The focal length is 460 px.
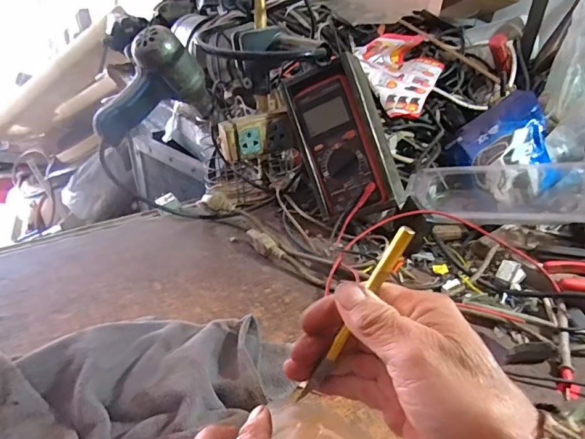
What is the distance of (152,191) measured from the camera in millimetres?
1215

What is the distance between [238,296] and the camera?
0.515m

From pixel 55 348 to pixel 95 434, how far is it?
0.086m

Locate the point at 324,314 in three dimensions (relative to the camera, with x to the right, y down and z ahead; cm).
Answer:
(2.0, 5.8, 27.7)

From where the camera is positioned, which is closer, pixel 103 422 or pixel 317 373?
pixel 317 373

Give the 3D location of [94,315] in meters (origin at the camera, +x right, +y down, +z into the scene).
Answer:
(-0.202, 0.099, 0.477)

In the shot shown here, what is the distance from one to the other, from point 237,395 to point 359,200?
1.000 ft

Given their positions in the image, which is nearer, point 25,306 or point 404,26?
point 25,306

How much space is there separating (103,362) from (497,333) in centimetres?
38.4

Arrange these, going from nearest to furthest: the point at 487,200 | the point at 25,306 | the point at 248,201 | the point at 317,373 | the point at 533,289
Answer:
the point at 317,373 < the point at 25,306 < the point at 533,289 < the point at 487,200 < the point at 248,201

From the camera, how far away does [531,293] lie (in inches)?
20.40

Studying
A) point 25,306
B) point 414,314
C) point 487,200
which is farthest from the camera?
point 487,200

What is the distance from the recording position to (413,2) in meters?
1.074

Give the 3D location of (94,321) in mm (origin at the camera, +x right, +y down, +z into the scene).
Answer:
(-199, 103, 471)

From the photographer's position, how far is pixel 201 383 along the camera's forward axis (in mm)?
368

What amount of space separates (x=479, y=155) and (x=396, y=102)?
15.8 centimetres

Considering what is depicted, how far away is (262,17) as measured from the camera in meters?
0.622

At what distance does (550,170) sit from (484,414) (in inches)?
19.99

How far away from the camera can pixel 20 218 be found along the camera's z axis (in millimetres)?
1892

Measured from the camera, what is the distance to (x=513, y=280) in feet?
1.703

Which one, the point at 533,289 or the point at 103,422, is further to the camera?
the point at 533,289

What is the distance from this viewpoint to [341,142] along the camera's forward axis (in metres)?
0.602

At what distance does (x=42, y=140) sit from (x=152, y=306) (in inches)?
67.88
